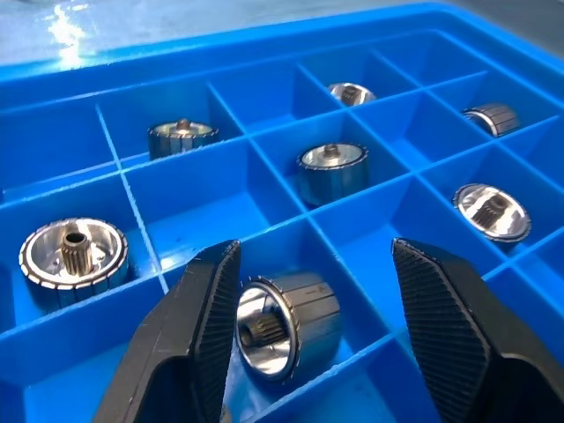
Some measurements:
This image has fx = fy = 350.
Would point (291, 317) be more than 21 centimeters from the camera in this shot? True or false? false
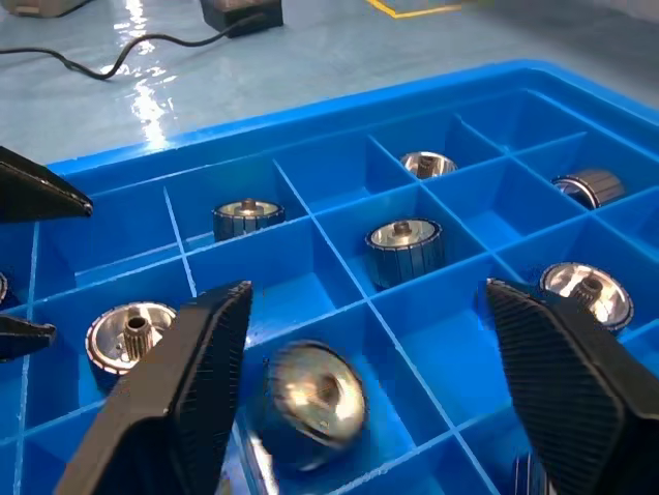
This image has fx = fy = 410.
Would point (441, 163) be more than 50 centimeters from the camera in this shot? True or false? false
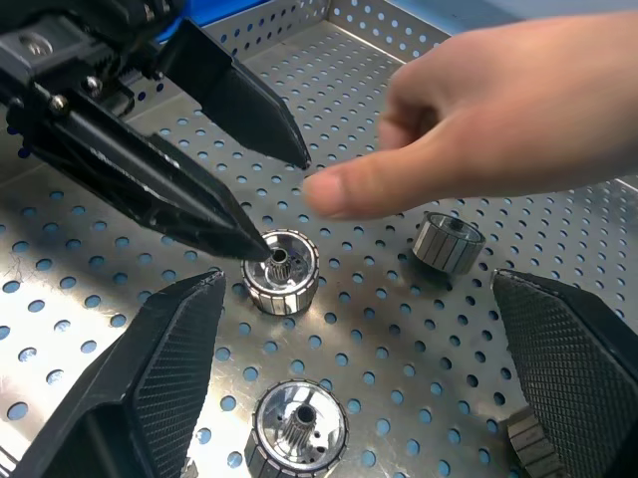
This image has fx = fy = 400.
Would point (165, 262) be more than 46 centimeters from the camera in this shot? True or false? false
